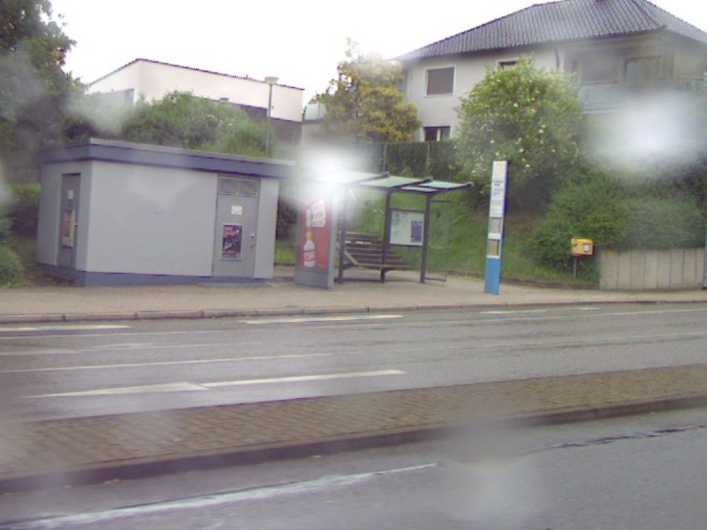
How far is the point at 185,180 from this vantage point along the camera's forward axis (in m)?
23.3

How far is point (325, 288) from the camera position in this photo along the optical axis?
76.2ft

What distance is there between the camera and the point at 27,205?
1039 inches

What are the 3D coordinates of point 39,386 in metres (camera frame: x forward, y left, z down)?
(8.73, 3.02, 1.13)

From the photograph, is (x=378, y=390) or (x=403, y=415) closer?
(x=403, y=415)

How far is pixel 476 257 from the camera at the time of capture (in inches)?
1246

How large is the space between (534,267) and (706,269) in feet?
19.6

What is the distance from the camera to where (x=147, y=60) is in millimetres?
71953

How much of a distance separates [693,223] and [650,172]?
2026 millimetres

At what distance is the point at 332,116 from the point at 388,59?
437cm

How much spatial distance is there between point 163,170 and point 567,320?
9989 millimetres

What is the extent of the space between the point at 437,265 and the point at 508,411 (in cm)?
2443

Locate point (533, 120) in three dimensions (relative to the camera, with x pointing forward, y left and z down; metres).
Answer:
(31.91, -5.60, -4.47)

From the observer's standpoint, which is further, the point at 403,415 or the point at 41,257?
the point at 41,257

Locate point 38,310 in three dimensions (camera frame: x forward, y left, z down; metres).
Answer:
(16.55, 5.75, 0.82)

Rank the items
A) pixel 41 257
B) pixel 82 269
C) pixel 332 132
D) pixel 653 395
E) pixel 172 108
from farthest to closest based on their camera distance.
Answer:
pixel 332 132 > pixel 172 108 > pixel 41 257 > pixel 82 269 > pixel 653 395

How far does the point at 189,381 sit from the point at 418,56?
4241 cm

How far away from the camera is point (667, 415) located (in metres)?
8.77

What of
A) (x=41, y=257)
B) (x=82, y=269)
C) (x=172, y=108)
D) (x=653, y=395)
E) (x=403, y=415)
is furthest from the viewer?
(x=172, y=108)

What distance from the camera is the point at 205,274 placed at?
2372 cm

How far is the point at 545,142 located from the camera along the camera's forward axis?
31.6 metres

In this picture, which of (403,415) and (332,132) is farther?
(332,132)

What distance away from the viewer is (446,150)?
3756 centimetres
